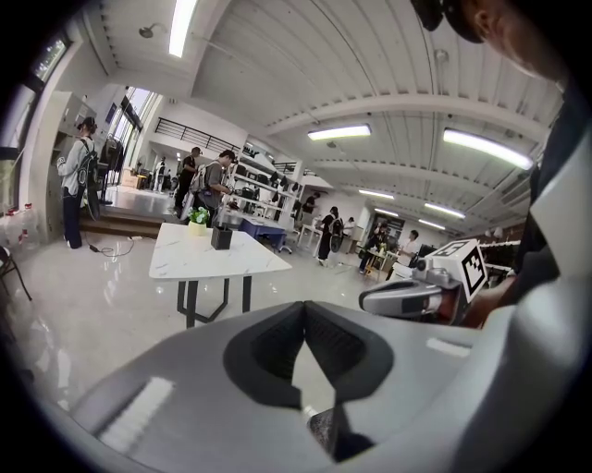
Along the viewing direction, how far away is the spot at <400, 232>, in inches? ~209.1 inches
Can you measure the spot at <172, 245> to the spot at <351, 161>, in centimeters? ~392.9 centimeters
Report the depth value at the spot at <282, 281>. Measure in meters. ~2.128 meters
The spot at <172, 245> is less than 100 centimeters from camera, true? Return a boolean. True
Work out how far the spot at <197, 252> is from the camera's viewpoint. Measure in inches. ~24.2 inches
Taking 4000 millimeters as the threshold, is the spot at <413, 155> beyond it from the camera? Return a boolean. False
